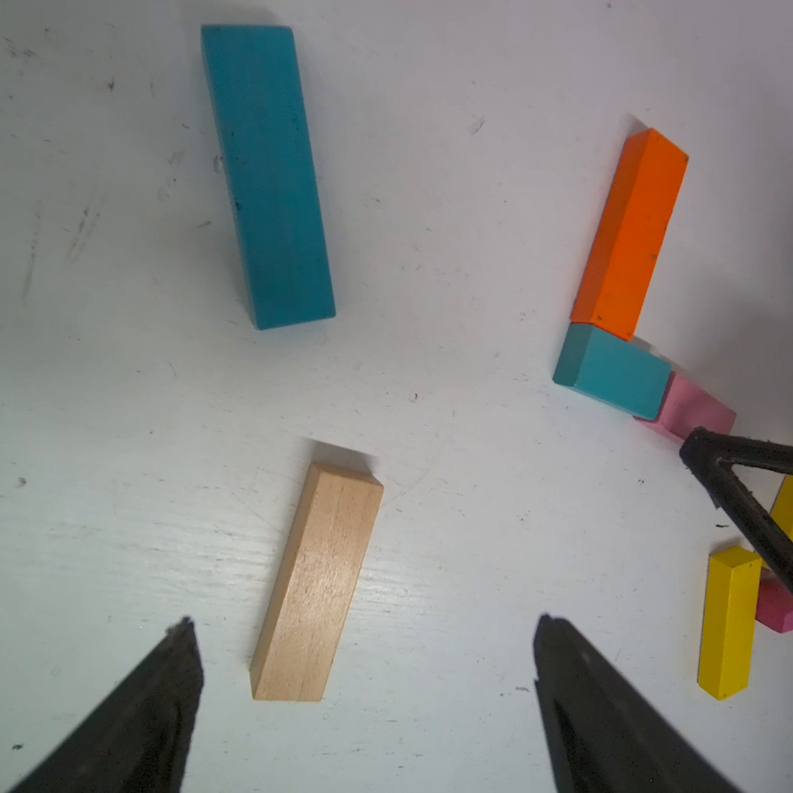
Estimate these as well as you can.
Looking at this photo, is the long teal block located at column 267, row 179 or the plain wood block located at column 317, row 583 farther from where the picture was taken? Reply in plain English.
Comparing the plain wood block located at column 317, row 583 and the long teal block located at column 267, row 179, the more distant object is the plain wood block.

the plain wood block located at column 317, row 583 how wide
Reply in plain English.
Measured across, the plain wood block located at column 317, row 583 comes to 32 millimeters.

